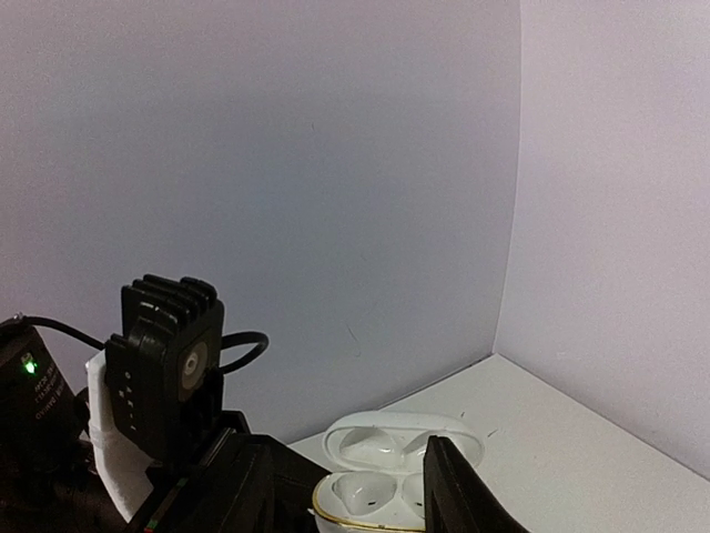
From the lens, the spot at [239, 46] is about 35 centimeters away.
Comparing how far the spot at [146, 168] and the spot at [640, 391] are from the camera, the farther is the spot at [640, 391].
A straight line from the spot at [638, 325] to the spot at [568, 463] would be 24 centimeters long.
The depth of the spot at [638, 325] is 48 centimeters.
From the camera's viewpoint, the closer of the spot at [568, 463] and the spot at [563, 282] is the spot at [568, 463].
The z-distance from the camera to the spot at [402, 344] is 61 centimeters.
